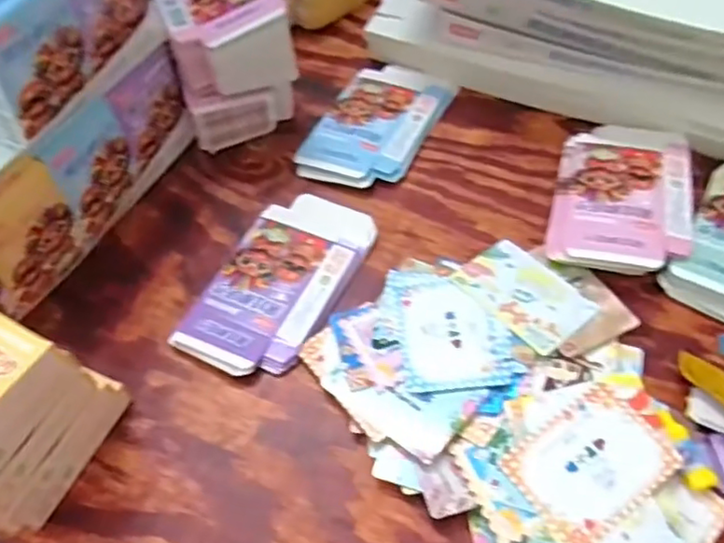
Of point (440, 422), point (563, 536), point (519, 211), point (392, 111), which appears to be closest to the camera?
point (563, 536)

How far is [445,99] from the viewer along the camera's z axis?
562mm

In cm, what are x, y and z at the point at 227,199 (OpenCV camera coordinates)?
(-10.8, -5.8, 51.0)

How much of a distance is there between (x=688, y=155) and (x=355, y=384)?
314 mm

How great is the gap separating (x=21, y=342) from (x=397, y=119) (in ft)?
1.13

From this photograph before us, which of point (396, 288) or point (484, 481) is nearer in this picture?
point (484, 481)

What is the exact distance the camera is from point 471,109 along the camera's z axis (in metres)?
0.56

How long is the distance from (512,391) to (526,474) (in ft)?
0.17

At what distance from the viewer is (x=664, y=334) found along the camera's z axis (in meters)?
0.42

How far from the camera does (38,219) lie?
16.65 inches

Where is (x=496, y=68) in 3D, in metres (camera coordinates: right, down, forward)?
(0.115, -0.174, 0.548)

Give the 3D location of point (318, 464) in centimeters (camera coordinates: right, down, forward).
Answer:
(-2.6, 11.7, 38.8)

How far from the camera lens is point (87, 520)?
14.79 inches

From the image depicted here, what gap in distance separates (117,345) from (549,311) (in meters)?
0.29

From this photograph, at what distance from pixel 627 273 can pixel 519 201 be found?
10.0cm

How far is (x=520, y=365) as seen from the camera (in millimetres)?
403

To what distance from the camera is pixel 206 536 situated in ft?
1.21

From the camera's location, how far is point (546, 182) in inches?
19.88

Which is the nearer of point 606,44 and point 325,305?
point 325,305

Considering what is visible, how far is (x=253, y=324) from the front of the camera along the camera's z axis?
0.44 m

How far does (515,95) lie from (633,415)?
0.980 feet

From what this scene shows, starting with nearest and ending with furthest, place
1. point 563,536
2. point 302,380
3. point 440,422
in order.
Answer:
point 563,536, point 440,422, point 302,380

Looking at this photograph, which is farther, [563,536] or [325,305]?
[325,305]
